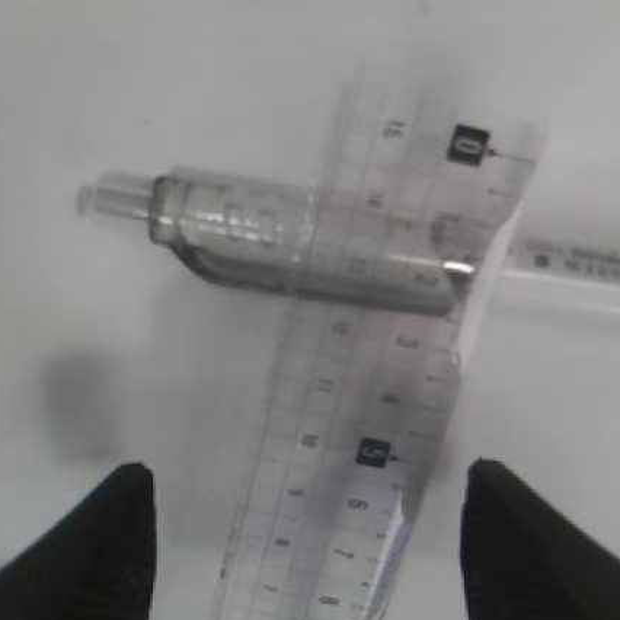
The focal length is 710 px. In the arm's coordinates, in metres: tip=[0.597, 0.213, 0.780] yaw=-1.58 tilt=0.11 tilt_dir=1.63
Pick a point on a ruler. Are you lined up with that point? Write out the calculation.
Ruler: at (422, 181)
Going straight down, the gripper lands at: (313, 497)
Gap right in the picture ~ 0.015 m
Gap up in the picture ~ 0.055 m
Picture right, in the arm's axes = (cos(yaw), sin(yaw)) = (cos(-1.58), sin(-1.58)) = (-0.009, -1.000)
Picture up, in the arm's axes = (-sin(yaw), cos(yaw)) = (1.000, -0.009)
Move = gap right * picture right + gap up * picture up = 0.015 * (-0.009, -1.000) + 0.055 * (1.000, -0.009) = (0.055, -0.015) m
Goal = tip + move = (0.597, 0.213) + (0.055, -0.015) = (0.652, 0.198) m
Distance to move = sqrt(0.055**2 + (-0.015)**2) = 0.057 m
Lined up (within 0.02 m)? 0.057 >= 0.02, so no
